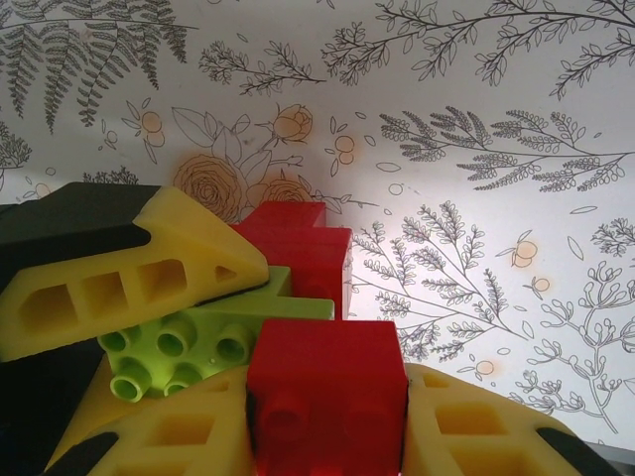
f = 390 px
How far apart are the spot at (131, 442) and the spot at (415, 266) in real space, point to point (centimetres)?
Around 15.7 centimetres

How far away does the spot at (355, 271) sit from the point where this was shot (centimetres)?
Around 20.2 centimetres

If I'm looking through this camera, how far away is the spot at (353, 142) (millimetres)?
Around 181 millimetres

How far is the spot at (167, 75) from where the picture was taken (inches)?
Around 7.3 inches

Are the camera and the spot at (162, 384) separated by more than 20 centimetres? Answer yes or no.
No

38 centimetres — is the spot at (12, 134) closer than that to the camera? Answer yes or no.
Yes

